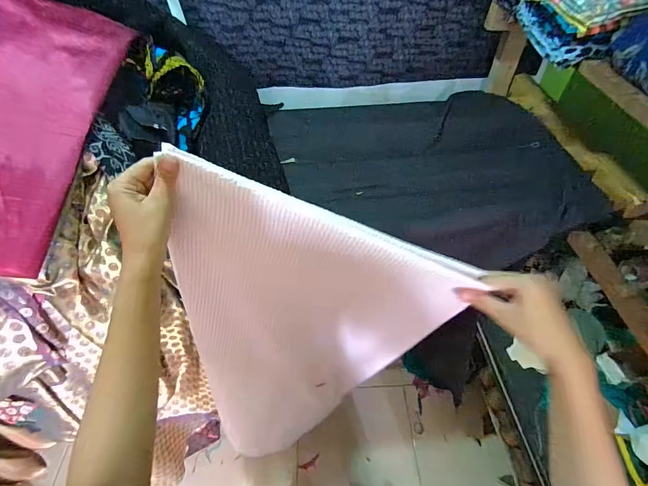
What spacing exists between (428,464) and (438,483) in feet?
0.183

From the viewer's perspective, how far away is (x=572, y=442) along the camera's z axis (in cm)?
32.4

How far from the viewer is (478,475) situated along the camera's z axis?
42.95 inches

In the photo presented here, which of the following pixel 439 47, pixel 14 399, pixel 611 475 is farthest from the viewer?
pixel 439 47

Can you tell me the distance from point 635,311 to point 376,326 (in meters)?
0.426

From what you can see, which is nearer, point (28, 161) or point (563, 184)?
point (28, 161)

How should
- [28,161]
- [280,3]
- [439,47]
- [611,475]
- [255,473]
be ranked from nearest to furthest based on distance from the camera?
[611,475]
[28,161]
[280,3]
[439,47]
[255,473]

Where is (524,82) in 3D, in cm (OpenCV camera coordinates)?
(56.8, -45.4, 97.5)

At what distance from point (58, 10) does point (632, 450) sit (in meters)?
1.278

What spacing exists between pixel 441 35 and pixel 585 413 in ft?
3.267

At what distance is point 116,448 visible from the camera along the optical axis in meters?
0.298

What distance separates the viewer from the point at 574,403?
0.324 meters

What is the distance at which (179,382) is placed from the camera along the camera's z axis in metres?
0.829

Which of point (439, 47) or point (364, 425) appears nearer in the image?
point (439, 47)

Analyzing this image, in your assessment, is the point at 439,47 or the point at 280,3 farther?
the point at 439,47

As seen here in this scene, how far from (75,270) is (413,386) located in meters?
1.127

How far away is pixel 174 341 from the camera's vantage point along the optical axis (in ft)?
2.416

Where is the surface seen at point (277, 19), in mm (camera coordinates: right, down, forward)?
(-124, -602, 927)

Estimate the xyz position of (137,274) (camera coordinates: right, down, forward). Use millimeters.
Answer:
(-176, 30, 325)

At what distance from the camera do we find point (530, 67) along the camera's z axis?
1.070 meters

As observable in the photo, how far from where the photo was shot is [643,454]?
1.976 ft

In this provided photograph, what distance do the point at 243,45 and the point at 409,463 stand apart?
1.386m

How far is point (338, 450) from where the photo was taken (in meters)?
1.128
